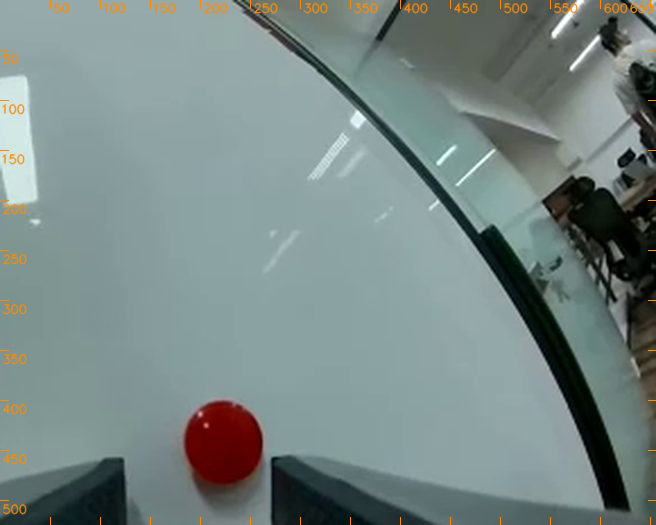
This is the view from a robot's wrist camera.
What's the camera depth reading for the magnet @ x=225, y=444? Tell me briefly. About 10.9 centimeters.
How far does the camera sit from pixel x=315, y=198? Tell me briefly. Maybe 22.8 centimeters.
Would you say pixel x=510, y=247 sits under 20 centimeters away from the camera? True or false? false
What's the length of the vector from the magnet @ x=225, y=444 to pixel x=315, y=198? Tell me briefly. 16.4 centimeters or so.
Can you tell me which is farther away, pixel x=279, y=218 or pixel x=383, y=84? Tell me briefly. Pixel x=383, y=84 is further.
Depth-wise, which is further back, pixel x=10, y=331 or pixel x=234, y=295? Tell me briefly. Pixel x=234, y=295 is the more distant one.
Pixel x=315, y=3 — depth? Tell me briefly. Depth: 181.4 centimeters.
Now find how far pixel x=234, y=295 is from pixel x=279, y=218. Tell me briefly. Approximately 6.3 centimeters.
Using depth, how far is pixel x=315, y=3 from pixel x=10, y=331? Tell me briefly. My estimate is 231.5 centimeters.
